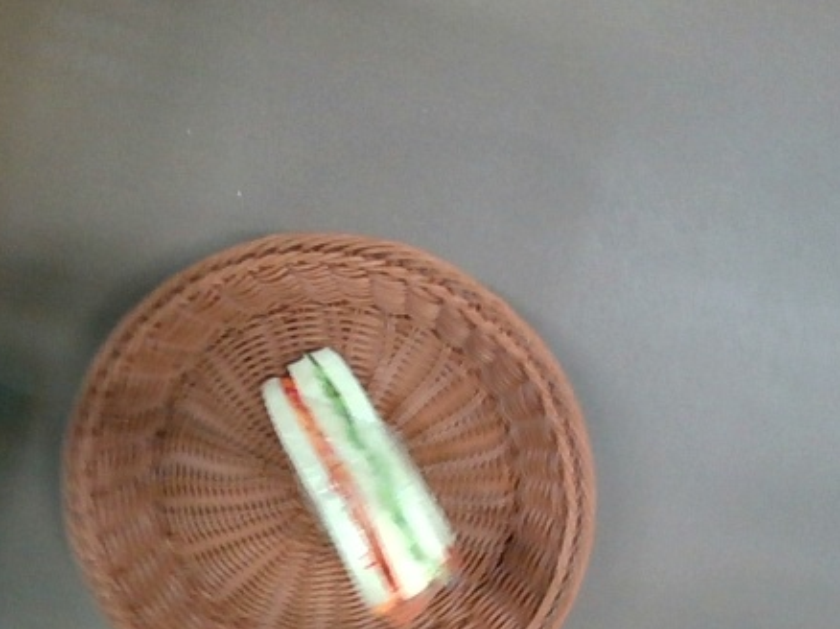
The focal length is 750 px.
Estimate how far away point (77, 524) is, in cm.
41.8
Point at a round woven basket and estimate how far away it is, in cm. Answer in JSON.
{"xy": [211, 568], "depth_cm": 46.2}
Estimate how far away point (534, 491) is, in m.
0.429
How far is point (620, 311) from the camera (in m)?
0.432
